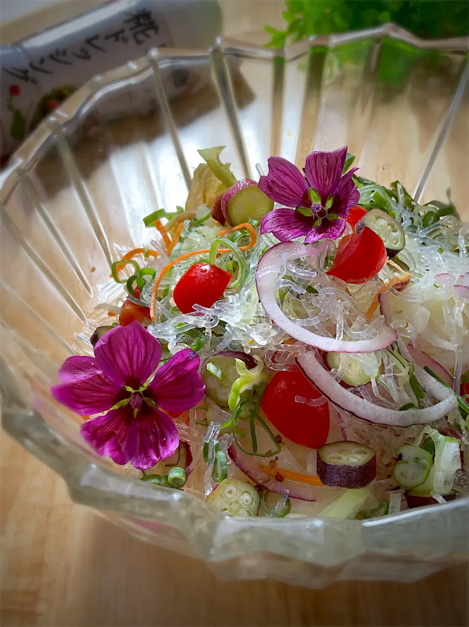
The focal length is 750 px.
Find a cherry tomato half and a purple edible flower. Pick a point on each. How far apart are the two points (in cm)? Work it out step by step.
Cherry tomato half: pixel (294, 412), depth ≈ 22.3 cm
Purple edible flower: pixel (130, 395), depth ≈ 21.8 cm
Difference in the image plane ≈ 4.9 cm
Depth difference = 22.3 - 21.8 = 0.5 cm
Distance = sqrt(difference in the image plane^2 + depth difference^2) = sqrt(4.9^2 + 0.5^2) = 4.9 cm
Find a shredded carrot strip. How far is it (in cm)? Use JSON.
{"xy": [199, 252], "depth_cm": 25.1}
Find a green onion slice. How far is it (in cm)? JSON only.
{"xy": [237, 256], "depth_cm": 24.7}
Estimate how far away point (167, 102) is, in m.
0.322
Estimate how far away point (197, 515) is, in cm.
19.5
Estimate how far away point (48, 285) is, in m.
0.282
